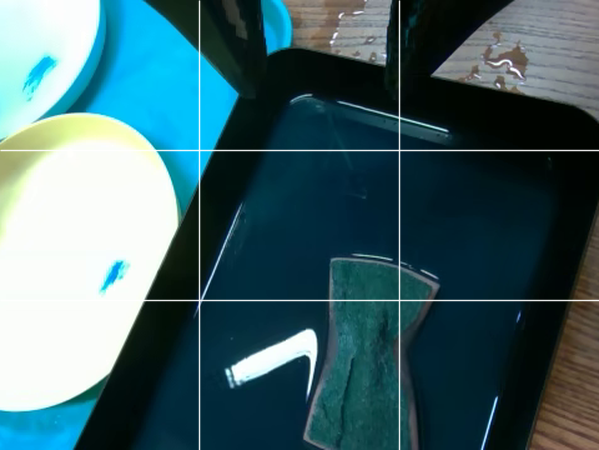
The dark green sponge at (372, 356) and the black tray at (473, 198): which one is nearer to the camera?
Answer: The dark green sponge, it seems.
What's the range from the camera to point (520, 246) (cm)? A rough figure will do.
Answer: Somewhere near 20 cm.
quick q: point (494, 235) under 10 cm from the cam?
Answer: no
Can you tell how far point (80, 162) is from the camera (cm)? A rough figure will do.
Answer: About 30 cm from the camera.
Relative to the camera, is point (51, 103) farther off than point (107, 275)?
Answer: yes
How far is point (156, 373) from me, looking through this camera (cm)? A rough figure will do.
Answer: That's 24 cm.
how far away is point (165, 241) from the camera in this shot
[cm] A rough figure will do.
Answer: Around 26 cm.
